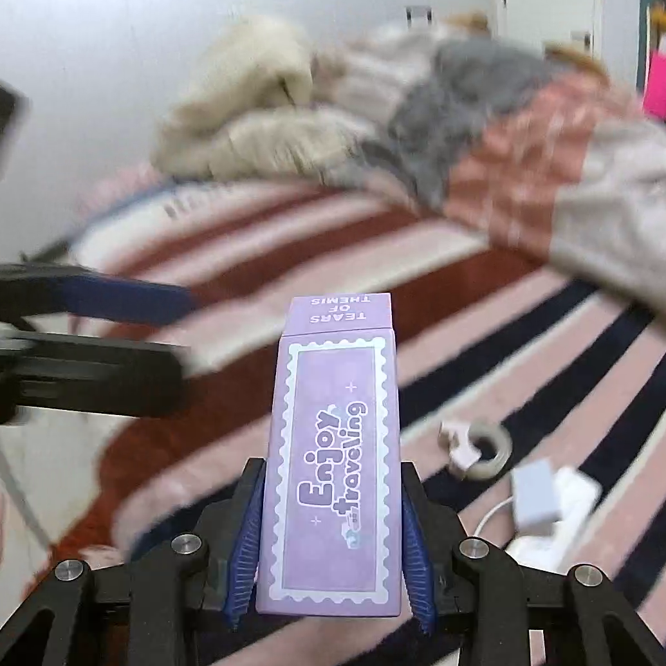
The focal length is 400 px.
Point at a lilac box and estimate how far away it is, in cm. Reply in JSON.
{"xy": [330, 526], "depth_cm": 9.2}
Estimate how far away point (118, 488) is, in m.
0.261
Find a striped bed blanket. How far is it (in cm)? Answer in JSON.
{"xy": [473, 308], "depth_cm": 35.6}
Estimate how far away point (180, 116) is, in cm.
59.0
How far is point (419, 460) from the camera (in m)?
0.256
